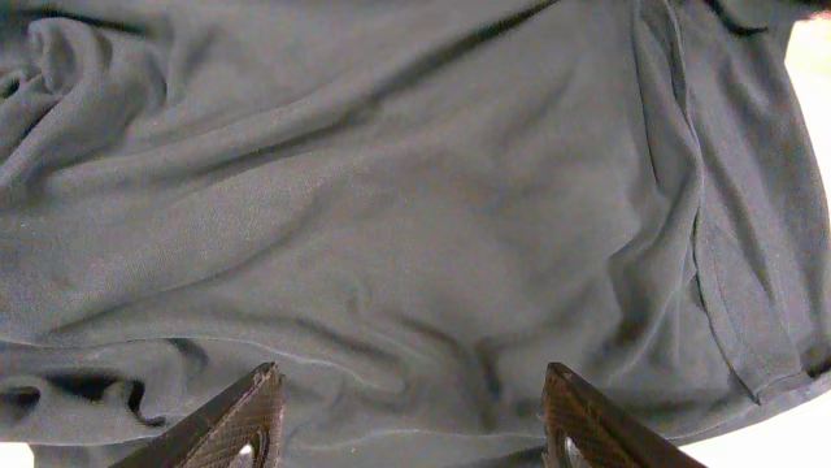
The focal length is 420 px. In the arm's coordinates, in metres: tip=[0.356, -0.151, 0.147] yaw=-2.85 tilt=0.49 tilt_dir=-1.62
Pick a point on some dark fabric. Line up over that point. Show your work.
Dark fabric: pixel (410, 196)
Where the gripper would land: (366, 292)
Error right in the image: about 0.026 m
Error up in the image: about 0.058 m
Image right, in the arm's axes = (cos(yaw), sin(yaw)) = (cos(-2.85), sin(-2.85)) = (-0.958, -0.287)
Image up, in the arm's axes = (-sin(yaw), cos(yaw)) = (0.287, -0.958)
Move = error right * image right + error up * image up = 0.026 * (-0.958, -0.287) + 0.058 * (0.287, -0.958) = (-0.008, -0.063) m
Goal = tip + move = (0.356, -0.151) + (-0.008, -0.063) = (0.348, -0.214) m
Length of the move = sqrt((-0.008)^2 + (-0.063)^2) = 0.064 m
Lined up already (within 0.02 m)? 0.064 >= 0.02, so no
